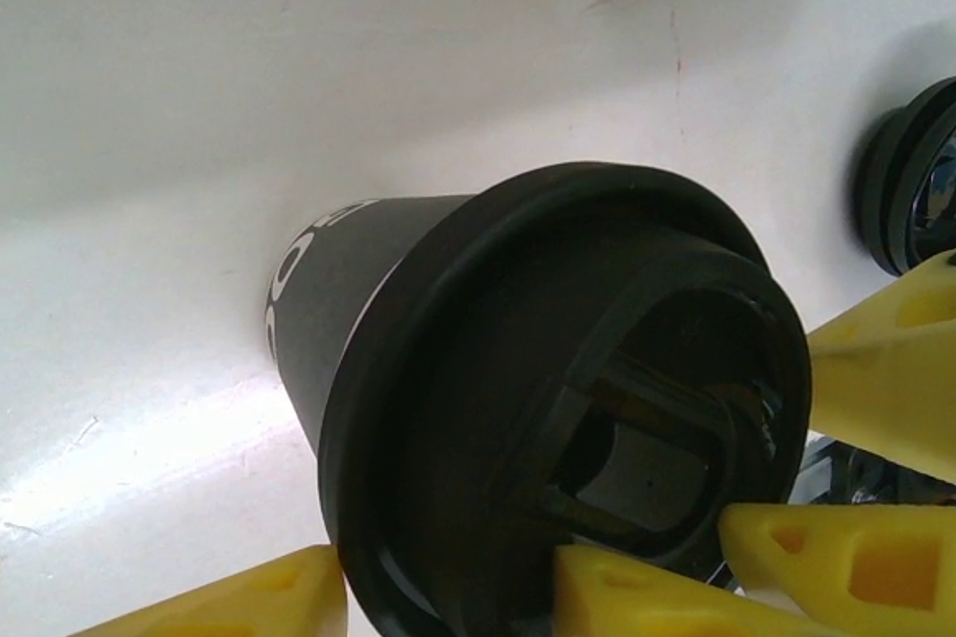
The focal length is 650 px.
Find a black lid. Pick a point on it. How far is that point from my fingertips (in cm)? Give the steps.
Where the fingertips would meet: pixel (448, 578), depth ≈ 9.4 cm
Black lid: pixel (578, 366), depth ≈ 7.3 cm
Ahead = object depth - fingertip depth = 7.3 - 9.4 = -2.1 cm
Right of the fingertips ≈ 1.4 cm
Down from the fingertips ≈ -3.1 cm
Total distance = √(ahead² + right² + down²) = √((-2.1)² + 1.4² + (-3.1)²) = 4.0 cm
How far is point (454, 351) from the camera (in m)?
0.08
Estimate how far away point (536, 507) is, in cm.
7.9
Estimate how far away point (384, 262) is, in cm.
11.1
